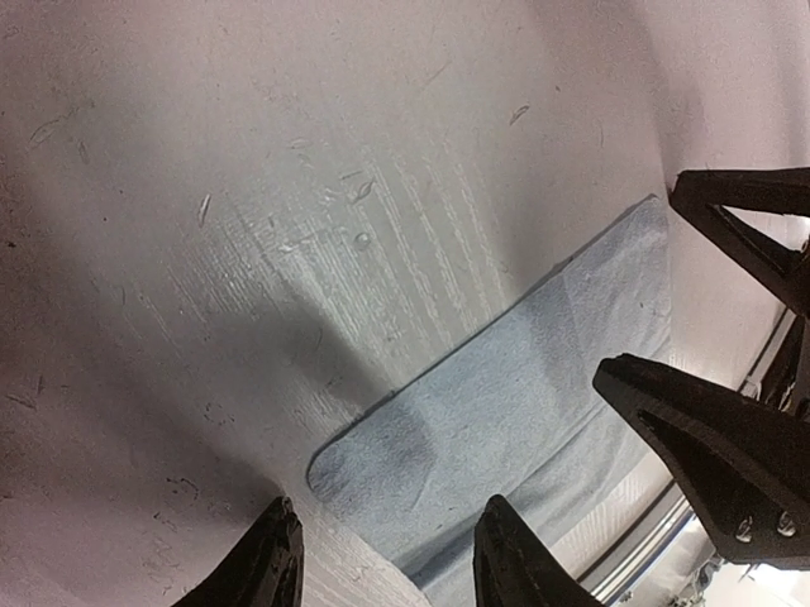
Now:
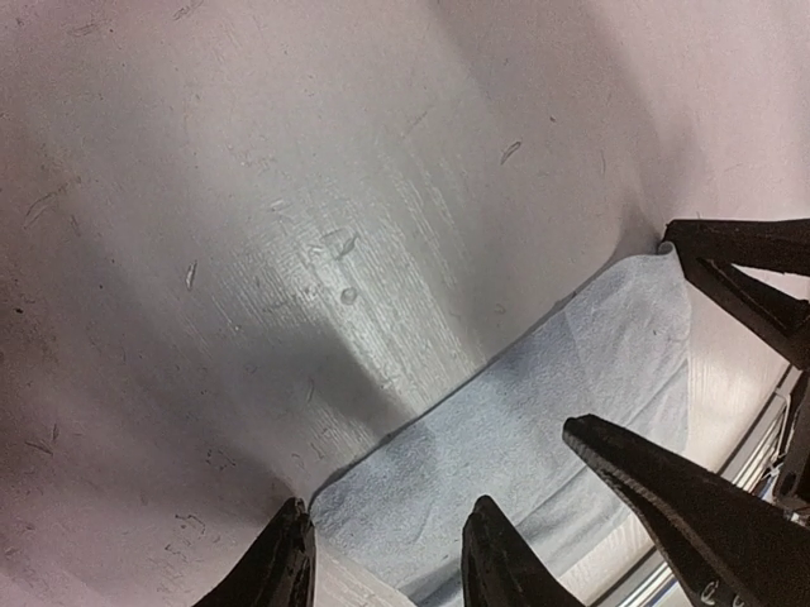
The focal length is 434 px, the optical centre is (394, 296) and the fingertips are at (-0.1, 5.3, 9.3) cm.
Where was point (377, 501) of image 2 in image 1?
[377, 463]
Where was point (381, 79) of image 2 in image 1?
[405, 30]
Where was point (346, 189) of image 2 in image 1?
[365, 133]
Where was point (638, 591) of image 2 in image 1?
[621, 566]
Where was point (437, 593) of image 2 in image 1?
[429, 566]
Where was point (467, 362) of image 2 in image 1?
[471, 318]
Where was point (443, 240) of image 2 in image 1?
[454, 193]
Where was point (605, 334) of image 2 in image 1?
[598, 301]
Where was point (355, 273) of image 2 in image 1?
[369, 219]
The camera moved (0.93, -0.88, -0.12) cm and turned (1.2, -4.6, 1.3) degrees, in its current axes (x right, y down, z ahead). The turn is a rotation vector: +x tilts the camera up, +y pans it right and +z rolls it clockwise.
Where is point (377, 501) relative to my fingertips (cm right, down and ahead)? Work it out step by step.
In image 1: (377, 463)
Lens distortion: large, but it has little effect on this depth
Corrected for the turn = (377, 463) rotated by (-1.2, 4.6, -1.3) degrees = (416, 474)
Disparity in x = 416 - 377 = 39 px
Pixels from centre = 416 - 394 = 22 px
Depth = (focal length * move right - pixels from centre * move ahead) / disparity = (434 * 0.93 - 22 * (-0.12)) / 39 = (403.62 - (-2.64)) / 39 = 406.26 / 39 = 10.4 cm
Right of the camera: about -0.4 cm
Down from the camera: about 5.3 cm
From the fingertips = (right, down, depth) - fingertips = (-0.4, 5.3, 10.4) - (-0.1, 5.3, 9.3) = (-0.3, 0.0, 1.1) cm
Between the fingers? maybe
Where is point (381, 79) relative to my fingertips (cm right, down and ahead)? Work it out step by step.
In image 1: (405, 30)
Lens distortion: large, but it has little effect on this depth
Corrected for the turn = (405, 30) rotated by (-1.2, 4.6, -1.3) degrees = (434, 41)
Disparity in x = 434 - 381 = 53 px
Pixels from centre = 434 - 394 = 40 px
Depth = (focal length * move right - pixels from centre * move ahead) / disparity = (434 * 0.93 - 40 * (-0.12)) / 53 = (403.62 - (-4.8)) / 53 = 408.42 / 53 = 7.7 cm
Right of the camera: about -0.3 cm
Down from the camera: about -4.2 cm
From the fingertips = (right, down, depth) - fingertips = (-0.3, -4.2, 7.7) - (-0.1, 5.3, 9.3) = (-0.2, -9.5, -1.6) cm
Between the fingers? no
